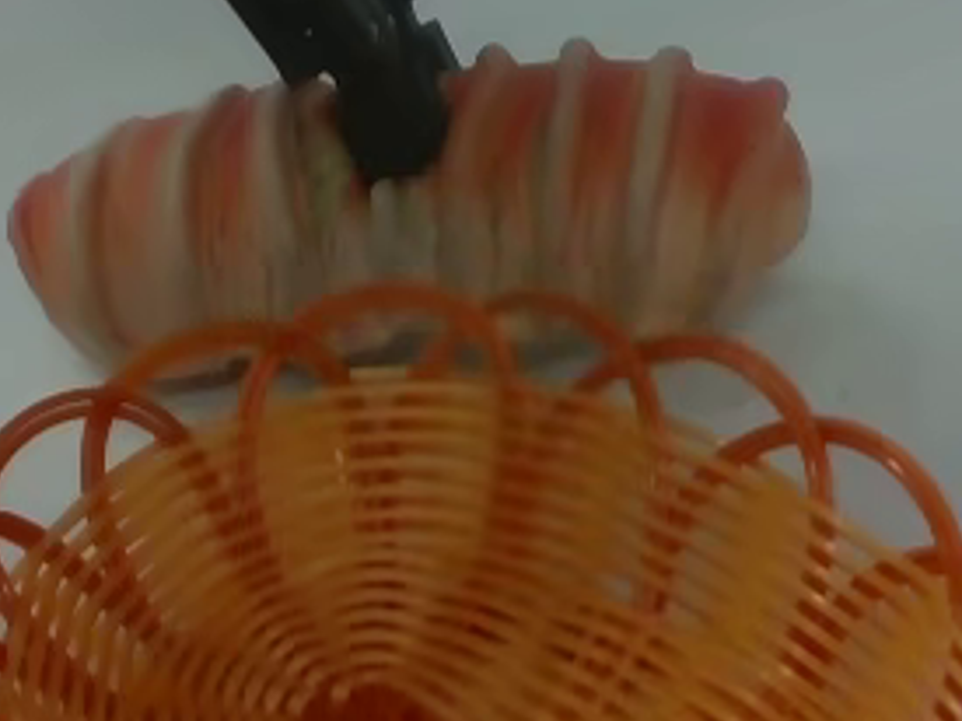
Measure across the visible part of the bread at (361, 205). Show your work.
Physical size ≈ 14.5 cm
Edge pixels: (8, 228), (808, 176)
Size in pixels = √((808 - 8)² + (228 - 176)²) = 802 px
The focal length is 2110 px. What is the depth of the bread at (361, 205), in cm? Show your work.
Depth = focal length · physical size / size in pixels = 2110 · 14.5 / 802 = 38.1 cm
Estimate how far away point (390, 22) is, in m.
0.36
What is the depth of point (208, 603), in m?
0.33
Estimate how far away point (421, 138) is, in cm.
36.9
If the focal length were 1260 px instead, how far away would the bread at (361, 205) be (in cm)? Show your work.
Depth = focal length · physical size / size in pixels = 1260 · 14.5 / 802 = 22.8 cm
